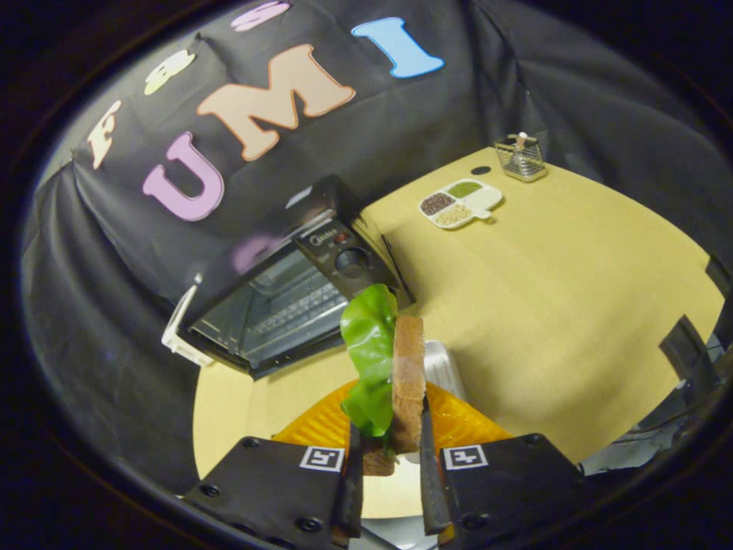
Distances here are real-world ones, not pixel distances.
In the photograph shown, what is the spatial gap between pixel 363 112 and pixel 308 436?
0.72m

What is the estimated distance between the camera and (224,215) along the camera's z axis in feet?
2.26

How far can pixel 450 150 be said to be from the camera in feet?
2.03

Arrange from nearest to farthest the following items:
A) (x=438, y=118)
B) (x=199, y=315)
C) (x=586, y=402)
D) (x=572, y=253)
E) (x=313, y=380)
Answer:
1. (x=586, y=402)
2. (x=572, y=253)
3. (x=199, y=315)
4. (x=313, y=380)
5. (x=438, y=118)

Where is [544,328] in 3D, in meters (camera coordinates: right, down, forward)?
(0.193, 0.067, 0.217)

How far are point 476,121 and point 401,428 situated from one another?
2.683 feet

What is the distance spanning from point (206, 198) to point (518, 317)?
0.86m

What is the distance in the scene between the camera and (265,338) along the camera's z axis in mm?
433

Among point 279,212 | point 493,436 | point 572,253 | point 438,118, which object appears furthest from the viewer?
point 438,118

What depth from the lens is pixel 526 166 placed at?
1.265 ft

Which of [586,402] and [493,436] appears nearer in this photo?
[493,436]

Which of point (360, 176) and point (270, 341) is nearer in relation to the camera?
point (270, 341)

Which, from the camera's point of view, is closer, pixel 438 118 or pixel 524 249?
pixel 524 249

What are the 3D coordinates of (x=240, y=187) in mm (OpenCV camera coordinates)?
(-378, -297, 635)

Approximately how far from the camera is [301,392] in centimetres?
35.1

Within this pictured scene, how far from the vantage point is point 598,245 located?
0.23 meters

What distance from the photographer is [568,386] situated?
0.510 ft

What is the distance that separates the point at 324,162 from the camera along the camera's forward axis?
24.40 inches

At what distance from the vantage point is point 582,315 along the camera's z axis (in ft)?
0.64

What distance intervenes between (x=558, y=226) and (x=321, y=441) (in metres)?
0.43

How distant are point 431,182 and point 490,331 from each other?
1.720ft

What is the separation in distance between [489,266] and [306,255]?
9.90 inches

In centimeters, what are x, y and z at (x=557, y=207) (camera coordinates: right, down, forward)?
(33.0, -14.4, 33.2)
